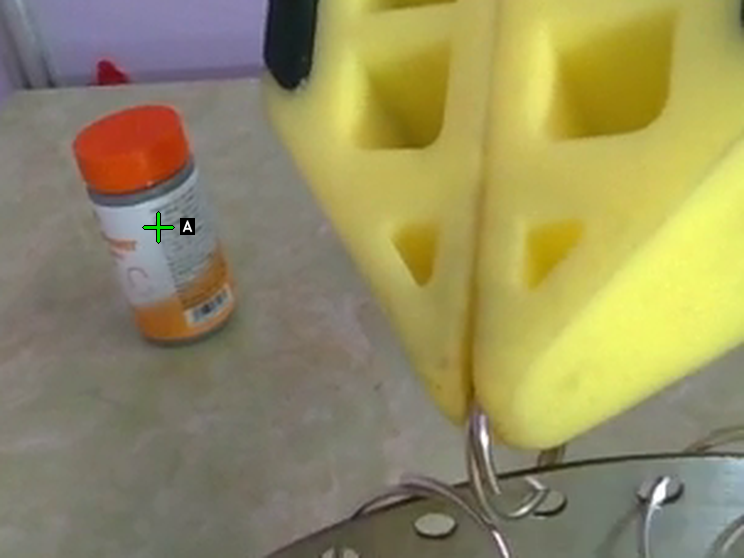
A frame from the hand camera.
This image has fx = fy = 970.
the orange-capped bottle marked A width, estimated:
2.0 inches
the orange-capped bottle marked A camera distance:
17.5 inches
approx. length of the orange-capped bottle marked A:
4.5 inches
